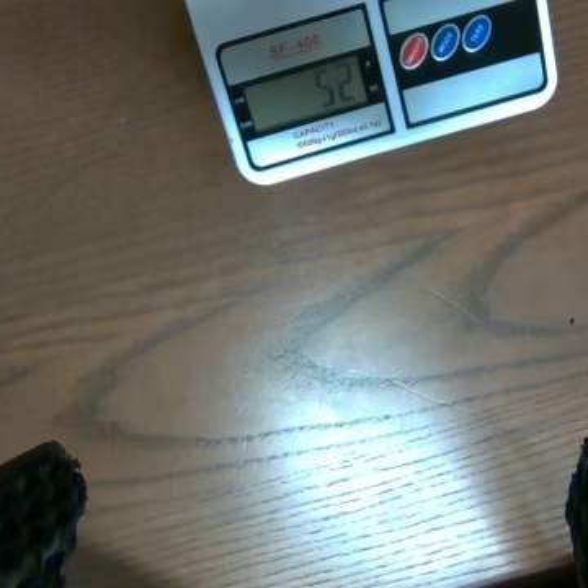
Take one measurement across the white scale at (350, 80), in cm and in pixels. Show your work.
Real size ≈ 15.3 cm
Edge pixels: (214, 92), (552, 92)
Apparent size = 552 − 214 = 338 px
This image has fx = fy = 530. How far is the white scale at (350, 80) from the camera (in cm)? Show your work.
Distance from the camera = focal length × real size ÷ apparent size = 530 × 15.3 ÷ 338 = 24.0 cm
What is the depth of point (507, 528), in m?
0.292
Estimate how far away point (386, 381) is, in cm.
27.6
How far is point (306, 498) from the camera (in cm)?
28.5
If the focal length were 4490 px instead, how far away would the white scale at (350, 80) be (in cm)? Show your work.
Distance from the camera = focal length × real size ÷ apparent size = 4490 × 15.3 ÷ 338 = 203.2 cm
